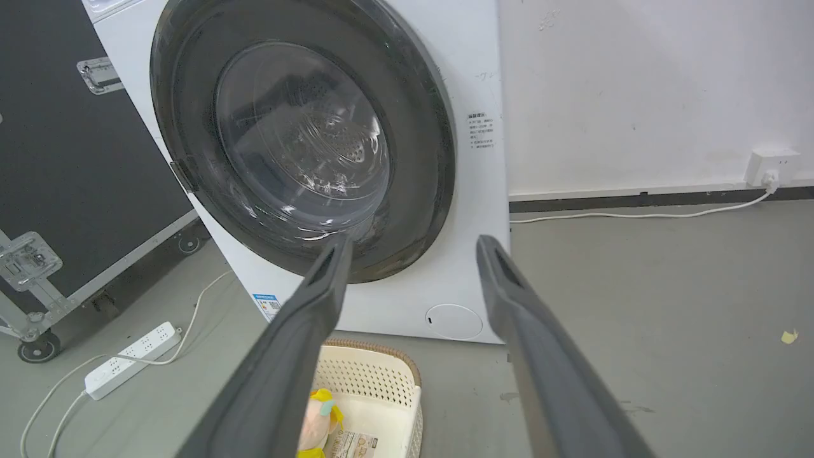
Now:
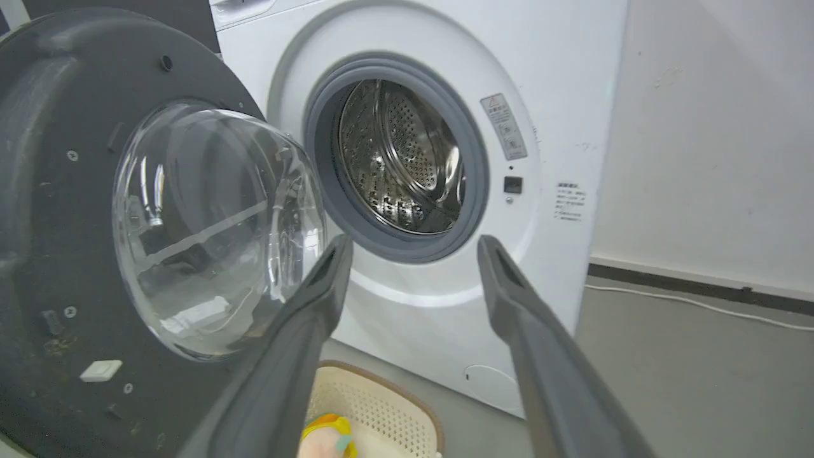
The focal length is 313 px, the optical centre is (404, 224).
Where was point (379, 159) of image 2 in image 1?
[303, 140]
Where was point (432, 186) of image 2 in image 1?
[361, 158]
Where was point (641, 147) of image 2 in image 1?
[537, 89]
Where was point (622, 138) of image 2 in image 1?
[521, 83]
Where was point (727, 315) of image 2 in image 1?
[632, 219]
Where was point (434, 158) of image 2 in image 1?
[357, 131]
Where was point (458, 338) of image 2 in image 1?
[415, 285]
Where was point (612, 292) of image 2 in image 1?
[539, 222]
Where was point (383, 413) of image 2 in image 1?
[362, 374]
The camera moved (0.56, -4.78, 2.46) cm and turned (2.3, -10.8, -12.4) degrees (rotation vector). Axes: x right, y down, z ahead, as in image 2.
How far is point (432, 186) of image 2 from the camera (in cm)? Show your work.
Match in image 1: (361, 158)
Lens distortion: small
Corrected for the turn = (361, 158) rotated by (-2.3, 10.8, 12.4) degrees = (434, 170)
Shift in y = 170 − 186 = -16 px
Pixels from centre = 170 − 224 = -54 px
Depth = (focal length × move down − pixels from centre × move ahead) ÷ shift = (313 × (-4.78) − (-54) × 2.46) ÷ (-16) = (-1496.14 − (-132.84)) ÷ (-16) = -1363.3 ÷ (-16) = 85.2 cm
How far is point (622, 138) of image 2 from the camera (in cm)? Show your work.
Match in image 1: (521, 83)
Lens distortion: small
Corrected for the turn = (521, 83) rotated by (-2.3, 10.8, 12.4) degrees = (621, 121)
Shift in y = 121 − 138 = -17 px
Pixels from centre = 121 − 224 = -103 px
Depth = (focal length × move down − pixels from centre × move ahead) ÷ shift = (313 × (-4.78) − (-103) × 2.46) ÷ (-17) = (-1496.14 − (-253.38)) ÷ (-17) = -1242.76 ÷ (-17) = 73.1 cm
